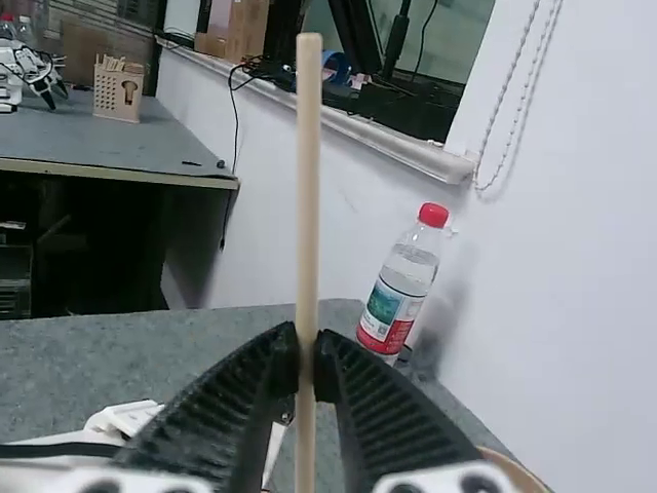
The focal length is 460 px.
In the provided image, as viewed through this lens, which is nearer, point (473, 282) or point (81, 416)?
point (81, 416)

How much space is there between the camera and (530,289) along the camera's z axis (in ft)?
1.606

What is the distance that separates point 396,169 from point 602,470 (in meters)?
0.410

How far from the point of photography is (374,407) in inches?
3.69

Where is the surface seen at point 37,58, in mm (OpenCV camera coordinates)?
(-788, -506, 1286)

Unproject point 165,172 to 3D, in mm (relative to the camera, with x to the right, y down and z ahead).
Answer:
(-369, -163, 1091)

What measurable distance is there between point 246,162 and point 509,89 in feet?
2.146

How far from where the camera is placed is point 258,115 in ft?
3.277

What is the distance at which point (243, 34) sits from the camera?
1234 mm

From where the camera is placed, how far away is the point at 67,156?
105.0 centimetres

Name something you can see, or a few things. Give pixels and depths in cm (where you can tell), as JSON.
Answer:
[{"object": "window ledge", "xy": [339, 117]}, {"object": "clear bottle", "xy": [400, 282]}, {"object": "white wall", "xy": [575, 258], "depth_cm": 45.1}, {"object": "grey desk", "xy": [93, 154], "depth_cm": 109.3}]

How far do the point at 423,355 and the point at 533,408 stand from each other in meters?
0.157

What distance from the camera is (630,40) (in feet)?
1.357

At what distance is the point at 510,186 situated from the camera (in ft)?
1.678

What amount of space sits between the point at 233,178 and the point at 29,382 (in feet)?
2.364

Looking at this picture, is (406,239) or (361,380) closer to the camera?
(361,380)

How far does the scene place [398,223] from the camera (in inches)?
25.26
